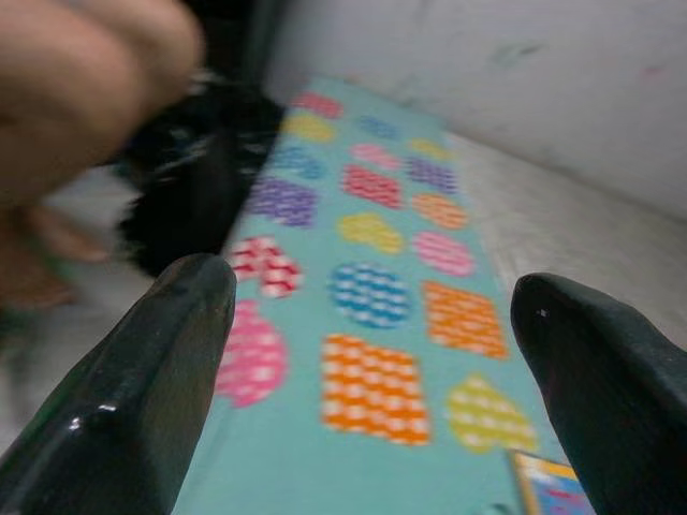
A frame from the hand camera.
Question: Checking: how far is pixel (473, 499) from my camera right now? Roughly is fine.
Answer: about 44 cm

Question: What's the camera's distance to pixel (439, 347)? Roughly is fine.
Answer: about 60 cm

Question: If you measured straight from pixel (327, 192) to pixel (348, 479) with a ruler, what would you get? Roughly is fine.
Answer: about 51 cm

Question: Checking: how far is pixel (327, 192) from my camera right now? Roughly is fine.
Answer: about 80 cm

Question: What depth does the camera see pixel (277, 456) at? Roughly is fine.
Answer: about 40 cm

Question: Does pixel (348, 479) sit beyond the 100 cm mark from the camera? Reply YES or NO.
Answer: NO

